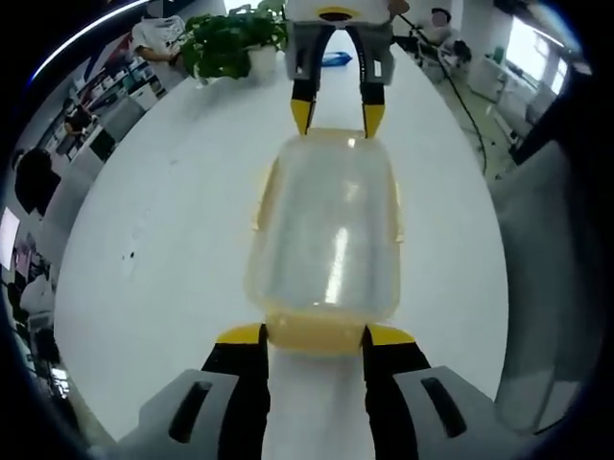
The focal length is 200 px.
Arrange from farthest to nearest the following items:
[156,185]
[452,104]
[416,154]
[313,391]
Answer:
1. [452,104]
2. [156,185]
3. [416,154]
4. [313,391]

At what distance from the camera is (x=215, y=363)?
6.3 centimetres

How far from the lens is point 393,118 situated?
333 mm

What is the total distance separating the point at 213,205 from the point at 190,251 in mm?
75

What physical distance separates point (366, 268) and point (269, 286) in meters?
0.098

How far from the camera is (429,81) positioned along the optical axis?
0.439 m

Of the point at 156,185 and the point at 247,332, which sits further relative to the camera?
the point at 156,185

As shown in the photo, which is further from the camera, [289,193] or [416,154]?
[416,154]

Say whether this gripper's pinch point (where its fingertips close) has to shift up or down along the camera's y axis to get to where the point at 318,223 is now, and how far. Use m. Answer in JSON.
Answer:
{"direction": "up", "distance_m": 0.057}

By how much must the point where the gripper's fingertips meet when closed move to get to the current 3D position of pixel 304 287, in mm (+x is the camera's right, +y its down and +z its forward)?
(-6, 5, 64)

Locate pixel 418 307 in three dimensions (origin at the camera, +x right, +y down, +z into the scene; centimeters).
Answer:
(11.4, 8.3, 18.7)

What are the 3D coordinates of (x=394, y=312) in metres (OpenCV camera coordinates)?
(0.084, 0.086, 0.186)

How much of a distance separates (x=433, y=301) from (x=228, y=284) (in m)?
0.233

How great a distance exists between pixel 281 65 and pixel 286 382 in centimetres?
83.3

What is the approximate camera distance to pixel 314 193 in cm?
22.5

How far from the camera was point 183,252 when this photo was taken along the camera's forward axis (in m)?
0.240

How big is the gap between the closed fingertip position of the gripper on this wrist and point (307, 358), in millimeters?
93

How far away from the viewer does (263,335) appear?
0.310 ft

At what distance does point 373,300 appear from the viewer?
181 millimetres

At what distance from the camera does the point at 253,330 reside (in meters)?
0.096

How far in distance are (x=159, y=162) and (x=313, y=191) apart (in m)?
0.394

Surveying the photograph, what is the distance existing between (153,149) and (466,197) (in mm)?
699

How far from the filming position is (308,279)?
0.191 metres

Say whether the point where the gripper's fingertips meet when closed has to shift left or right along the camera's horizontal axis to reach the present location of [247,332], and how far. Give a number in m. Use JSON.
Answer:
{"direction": "left", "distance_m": 0.032}

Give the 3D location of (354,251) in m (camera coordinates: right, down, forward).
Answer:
(0.041, 0.022, 0.201)

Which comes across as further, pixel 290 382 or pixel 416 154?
pixel 416 154

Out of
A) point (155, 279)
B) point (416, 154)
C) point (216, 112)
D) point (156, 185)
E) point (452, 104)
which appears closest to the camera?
point (155, 279)
